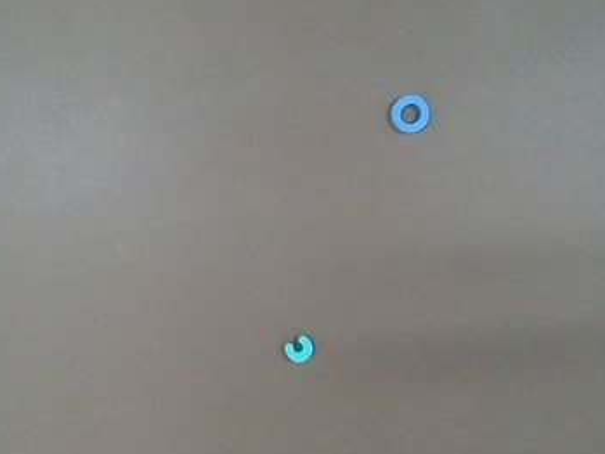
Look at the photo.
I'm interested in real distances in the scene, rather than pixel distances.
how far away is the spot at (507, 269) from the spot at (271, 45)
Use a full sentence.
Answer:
Measured point to point, the spot at (271, 45) and the spot at (507, 269) are 0.296 m apart.
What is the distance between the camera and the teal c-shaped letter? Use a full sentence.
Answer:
The teal c-shaped letter has a depth from the camera of 0.616 m.
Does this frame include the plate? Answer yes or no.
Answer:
no
